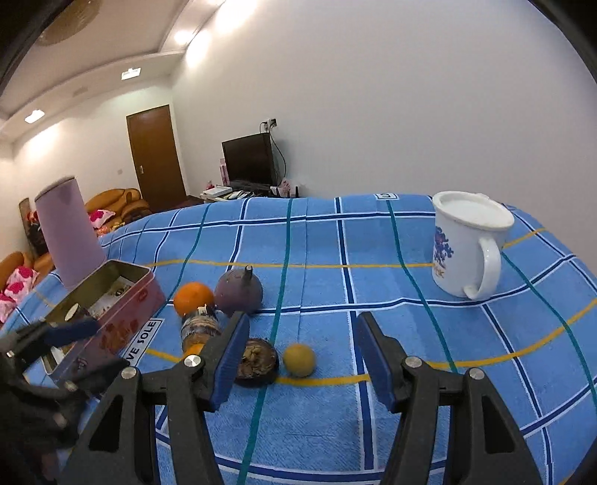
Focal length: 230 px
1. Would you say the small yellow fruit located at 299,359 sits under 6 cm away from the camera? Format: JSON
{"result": false}
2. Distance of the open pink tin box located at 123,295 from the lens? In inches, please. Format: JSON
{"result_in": 7.8}
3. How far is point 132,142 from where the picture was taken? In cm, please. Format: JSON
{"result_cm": 290.1}
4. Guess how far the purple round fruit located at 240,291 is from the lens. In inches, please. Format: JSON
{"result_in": 8.3}
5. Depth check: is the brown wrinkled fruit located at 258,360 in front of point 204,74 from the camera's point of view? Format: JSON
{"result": true}
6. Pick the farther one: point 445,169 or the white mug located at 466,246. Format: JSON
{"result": "point 445,169"}
